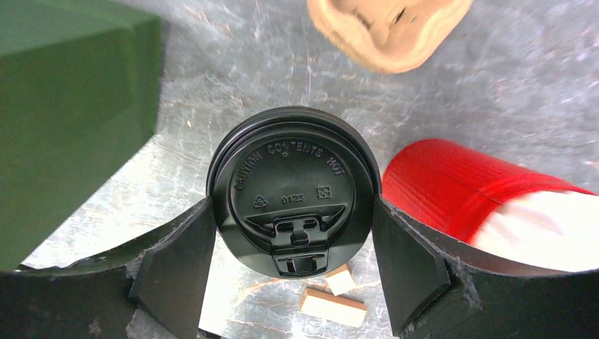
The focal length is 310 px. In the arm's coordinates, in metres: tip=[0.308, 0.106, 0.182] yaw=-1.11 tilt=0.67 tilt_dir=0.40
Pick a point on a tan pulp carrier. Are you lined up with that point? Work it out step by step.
Tan pulp carrier: pixel (385, 28)
Going straight down, the gripper lands at: (294, 204)
Offset right in the picture ≈ 0.082 m
Offset up in the picture ≈ 0.110 m
Picture right, in the arm's axes = (cos(yaw), sin(yaw)) = (cos(-1.11), sin(-1.11)) = (0.445, -0.896)
Picture up, in the arm's axes = (-sin(yaw), cos(yaw)) = (0.896, 0.445)
Move = offset right · picture right + offset up · picture up = 0.082 · (0.445, -0.896) + 0.110 · (0.896, 0.445) = (0.135, -0.025) m
New position = tip + move = (0.308, 0.106) + (0.135, -0.025) = (0.443, 0.081) m
Distance to move = √(0.135² + (-0.025)²) = 0.137 m
Lined up (within 0.02 m)? 0.137 ≥ 0.02, so no
